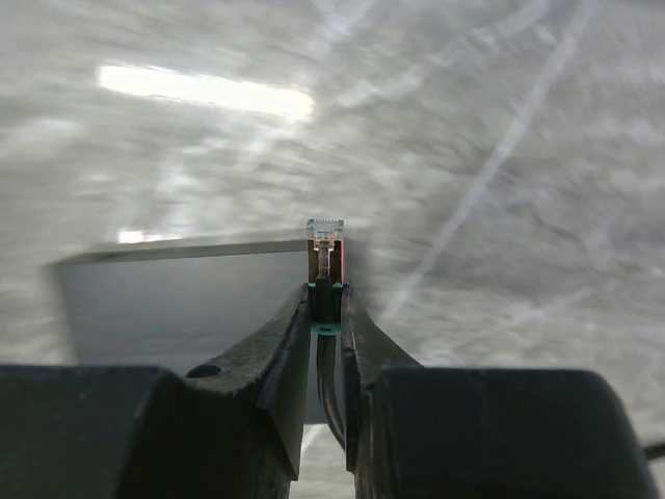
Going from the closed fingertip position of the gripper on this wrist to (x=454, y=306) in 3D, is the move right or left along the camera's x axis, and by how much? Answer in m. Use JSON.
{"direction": "right", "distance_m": 0.070}

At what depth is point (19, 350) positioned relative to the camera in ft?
0.834

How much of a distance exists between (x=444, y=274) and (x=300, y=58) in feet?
0.448

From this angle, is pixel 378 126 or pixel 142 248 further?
pixel 142 248

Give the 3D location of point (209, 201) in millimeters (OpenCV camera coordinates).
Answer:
(-72, -25, 225)

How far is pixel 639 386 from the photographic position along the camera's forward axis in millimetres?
235

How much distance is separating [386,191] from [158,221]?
0.421 feet

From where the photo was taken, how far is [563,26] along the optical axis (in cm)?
19.5

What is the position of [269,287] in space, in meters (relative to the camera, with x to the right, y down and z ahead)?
(-0.036, 0.021, 0.210)

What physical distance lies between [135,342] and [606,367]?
0.265 meters

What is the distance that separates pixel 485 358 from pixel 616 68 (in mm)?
165

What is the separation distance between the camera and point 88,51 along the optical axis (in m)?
0.211

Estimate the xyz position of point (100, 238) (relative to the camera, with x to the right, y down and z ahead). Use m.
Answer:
(-0.138, -0.005, 0.234)

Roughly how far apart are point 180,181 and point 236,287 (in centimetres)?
6.8

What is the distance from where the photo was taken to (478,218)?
21.8 centimetres

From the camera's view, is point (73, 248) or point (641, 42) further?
point (73, 248)

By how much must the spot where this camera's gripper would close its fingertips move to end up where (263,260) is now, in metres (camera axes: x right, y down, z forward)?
(-0.034, -0.012, 0.059)

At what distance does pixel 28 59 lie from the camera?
214mm

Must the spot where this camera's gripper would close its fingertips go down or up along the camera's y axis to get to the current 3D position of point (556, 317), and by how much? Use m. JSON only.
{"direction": "down", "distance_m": 0.021}

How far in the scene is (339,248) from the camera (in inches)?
5.45

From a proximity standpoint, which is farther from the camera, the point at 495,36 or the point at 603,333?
the point at 603,333

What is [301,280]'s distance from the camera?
0.691 feet

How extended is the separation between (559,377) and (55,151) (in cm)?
26.7

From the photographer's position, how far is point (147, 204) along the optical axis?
228 millimetres

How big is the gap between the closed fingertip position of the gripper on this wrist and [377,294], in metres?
0.087
